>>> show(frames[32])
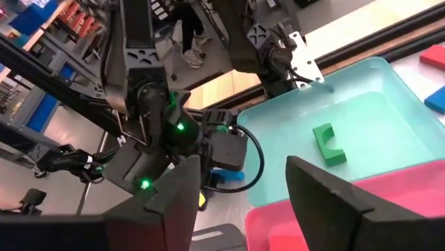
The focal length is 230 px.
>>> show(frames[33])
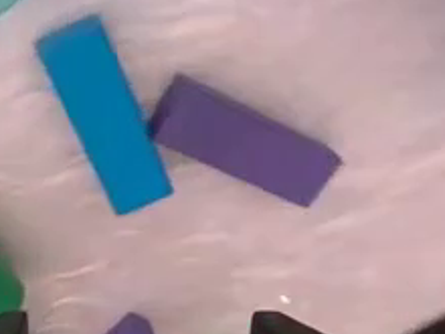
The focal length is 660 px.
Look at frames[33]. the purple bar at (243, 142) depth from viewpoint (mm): 265
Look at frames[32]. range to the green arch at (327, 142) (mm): 395
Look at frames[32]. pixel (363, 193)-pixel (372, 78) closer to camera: pixel (363, 193)
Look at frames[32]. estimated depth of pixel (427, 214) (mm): 282
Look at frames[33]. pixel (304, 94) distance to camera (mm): 278
